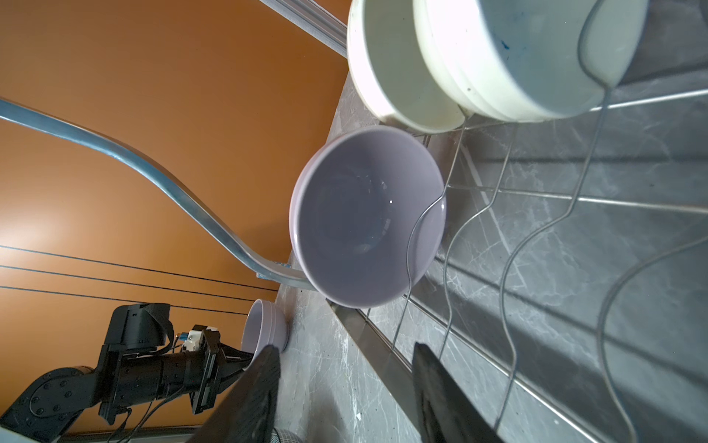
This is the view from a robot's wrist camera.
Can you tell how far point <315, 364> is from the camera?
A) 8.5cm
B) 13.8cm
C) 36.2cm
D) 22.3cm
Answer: C
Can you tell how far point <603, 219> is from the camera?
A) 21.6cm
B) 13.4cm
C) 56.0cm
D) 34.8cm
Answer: B
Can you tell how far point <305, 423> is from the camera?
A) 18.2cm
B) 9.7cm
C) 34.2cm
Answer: C
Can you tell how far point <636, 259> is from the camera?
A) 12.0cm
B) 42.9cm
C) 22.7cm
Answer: A
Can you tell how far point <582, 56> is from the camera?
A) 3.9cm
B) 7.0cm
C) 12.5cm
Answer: C
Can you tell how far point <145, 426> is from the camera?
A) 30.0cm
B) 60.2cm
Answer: B
